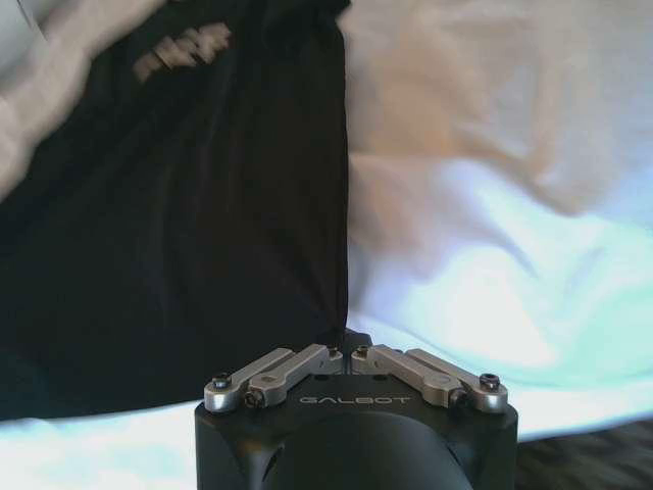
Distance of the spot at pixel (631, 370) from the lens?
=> 0.271 metres
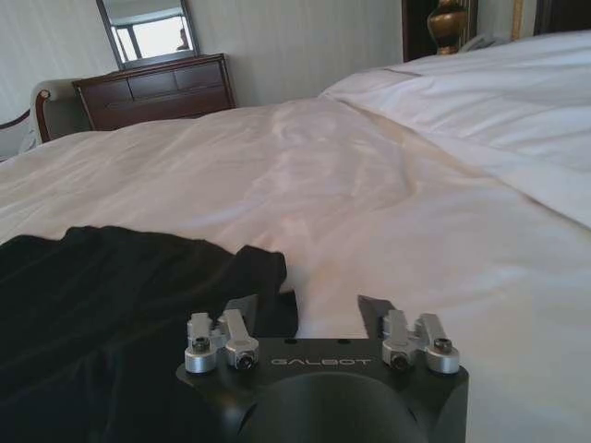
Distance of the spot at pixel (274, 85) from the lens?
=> 3.208 metres
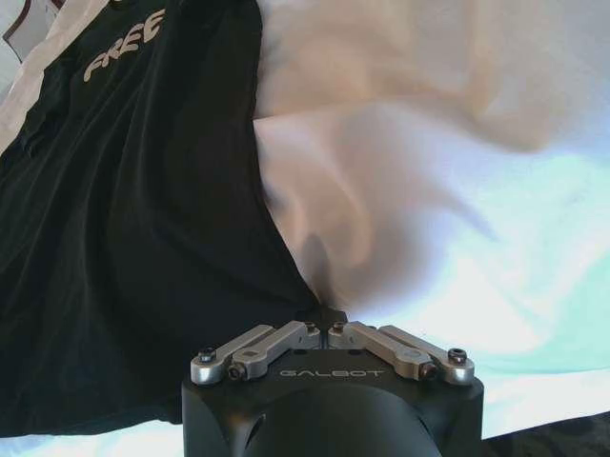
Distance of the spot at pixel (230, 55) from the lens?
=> 0.301 metres
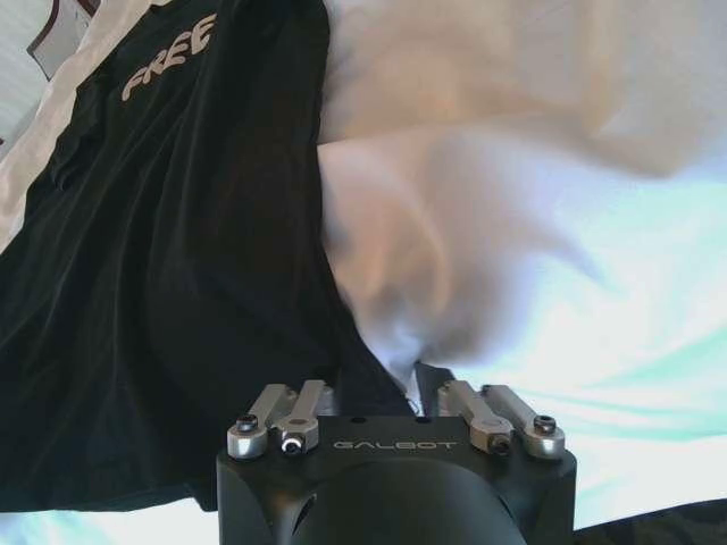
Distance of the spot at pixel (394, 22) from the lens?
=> 0.275 metres
